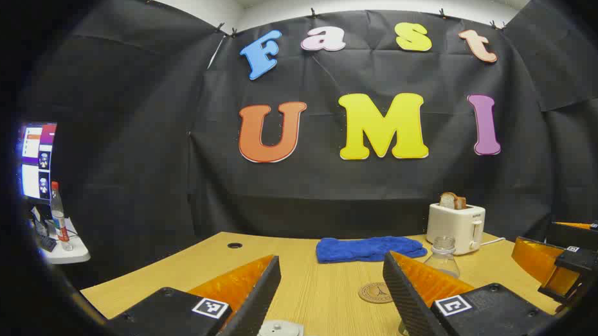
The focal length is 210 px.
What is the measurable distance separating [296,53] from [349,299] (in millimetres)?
1101

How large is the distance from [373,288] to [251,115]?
853 millimetres

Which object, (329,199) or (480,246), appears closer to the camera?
(480,246)

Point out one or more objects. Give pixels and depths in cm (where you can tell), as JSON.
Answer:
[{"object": "blue towel", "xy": [368, 250], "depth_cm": 53.4}, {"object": "round brown coaster", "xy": [376, 291], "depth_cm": 32.9}, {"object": "white toaster", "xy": [456, 227], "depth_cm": 40.8}, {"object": "water bottle", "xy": [443, 257]}]

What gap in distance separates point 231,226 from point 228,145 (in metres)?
0.405

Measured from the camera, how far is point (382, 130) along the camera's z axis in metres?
0.708

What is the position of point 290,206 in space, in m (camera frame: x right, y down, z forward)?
(-0.036, 0.168, 0.777)

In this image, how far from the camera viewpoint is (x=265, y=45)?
0.934 m

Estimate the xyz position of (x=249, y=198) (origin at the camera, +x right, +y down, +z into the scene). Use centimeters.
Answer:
(-20.8, 14.2, 82.4)

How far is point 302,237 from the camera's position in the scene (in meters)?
0.763

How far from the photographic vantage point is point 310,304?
0.318 m

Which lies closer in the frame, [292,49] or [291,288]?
[291,288]

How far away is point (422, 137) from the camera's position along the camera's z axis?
65.7cm

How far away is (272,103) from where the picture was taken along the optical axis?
86.7 centimetres

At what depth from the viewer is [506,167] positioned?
20.56 inches

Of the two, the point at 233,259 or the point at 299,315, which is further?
the point at 233,259

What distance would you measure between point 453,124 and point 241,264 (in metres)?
0.921

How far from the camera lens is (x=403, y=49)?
703 millimetres
